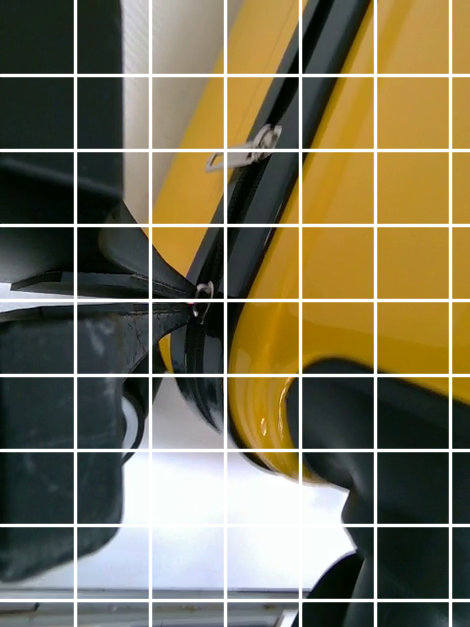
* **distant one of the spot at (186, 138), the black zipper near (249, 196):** the spot at (186, 138)
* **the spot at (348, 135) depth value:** 13.2 centimetres
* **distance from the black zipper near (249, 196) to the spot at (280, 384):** 8.0 centimetres
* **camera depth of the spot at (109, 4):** 3.3 centimetres
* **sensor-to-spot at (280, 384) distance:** 12.1 centimetres
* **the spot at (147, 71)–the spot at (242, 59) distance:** 5.6 centimetres
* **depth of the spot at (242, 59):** 22.1 centimetres
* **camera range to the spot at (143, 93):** 22.2 centimetres
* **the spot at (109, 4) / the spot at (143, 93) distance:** 21.9 centimetres
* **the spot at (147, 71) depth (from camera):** 22.1 centimetres
